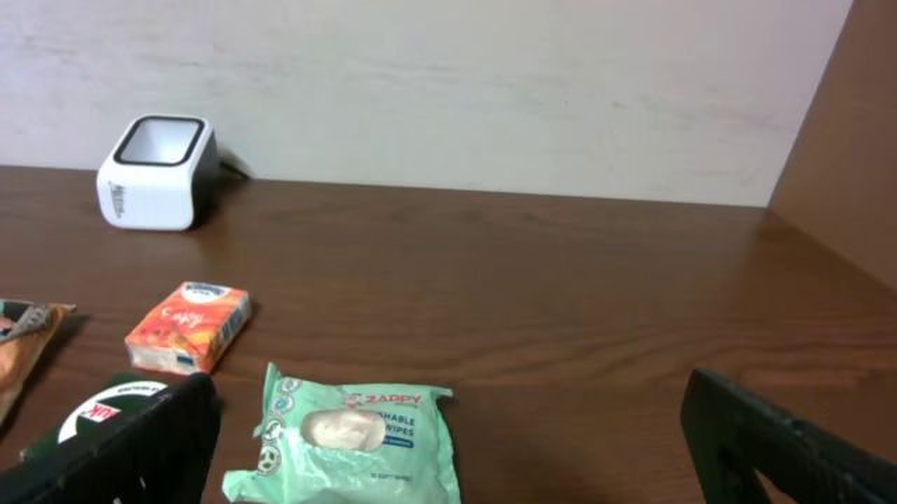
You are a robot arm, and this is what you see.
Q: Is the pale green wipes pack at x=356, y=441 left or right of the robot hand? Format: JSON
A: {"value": "left"}
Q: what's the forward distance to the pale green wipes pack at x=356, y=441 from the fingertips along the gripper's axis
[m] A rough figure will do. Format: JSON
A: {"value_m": 0.10}
